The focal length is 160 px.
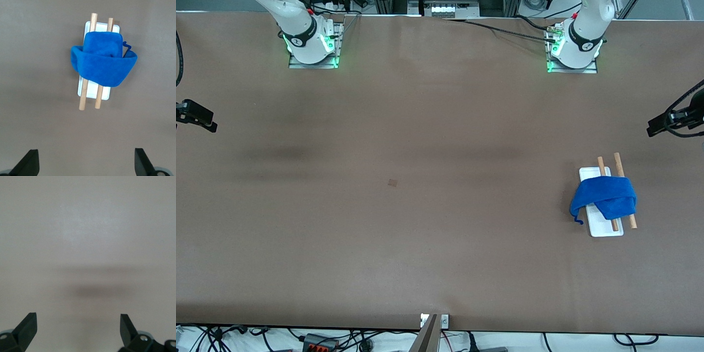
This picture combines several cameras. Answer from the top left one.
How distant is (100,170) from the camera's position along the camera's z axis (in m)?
0.608

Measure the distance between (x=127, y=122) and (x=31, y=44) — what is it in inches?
16.46

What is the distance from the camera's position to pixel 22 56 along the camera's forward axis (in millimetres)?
548

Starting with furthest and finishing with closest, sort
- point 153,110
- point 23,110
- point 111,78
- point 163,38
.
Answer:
point 23,110, point 153,110, point 163,38, point 111,78

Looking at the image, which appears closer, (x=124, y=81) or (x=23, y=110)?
(x=124, y=81)

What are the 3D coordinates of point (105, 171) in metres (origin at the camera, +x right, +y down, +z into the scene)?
(0.067, 0.318, 0.606)

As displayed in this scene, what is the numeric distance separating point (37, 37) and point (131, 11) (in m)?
0.305

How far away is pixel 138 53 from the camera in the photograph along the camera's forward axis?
19.99 inches

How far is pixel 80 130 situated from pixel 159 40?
39.9 centimetres

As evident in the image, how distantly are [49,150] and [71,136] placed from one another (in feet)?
0.337

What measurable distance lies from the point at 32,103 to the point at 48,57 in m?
0.171

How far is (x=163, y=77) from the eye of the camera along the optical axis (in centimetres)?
51.4

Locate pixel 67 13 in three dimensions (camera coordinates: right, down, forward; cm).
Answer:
(-6.2, -23.1, 50.6)

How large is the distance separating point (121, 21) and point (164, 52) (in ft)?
0.557

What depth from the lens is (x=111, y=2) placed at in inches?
19.18

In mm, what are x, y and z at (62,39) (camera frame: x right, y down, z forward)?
(-79, -153, 524)

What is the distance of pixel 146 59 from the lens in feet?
1.672

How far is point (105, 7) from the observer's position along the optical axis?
49.1 cm

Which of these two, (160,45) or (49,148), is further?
(49,148)

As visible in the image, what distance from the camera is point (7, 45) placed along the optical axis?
0.546 meters

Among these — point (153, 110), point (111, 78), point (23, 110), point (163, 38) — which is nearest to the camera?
point (111, 78)

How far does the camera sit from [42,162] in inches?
24.53

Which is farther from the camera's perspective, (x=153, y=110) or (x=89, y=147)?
(x=89, y=147)
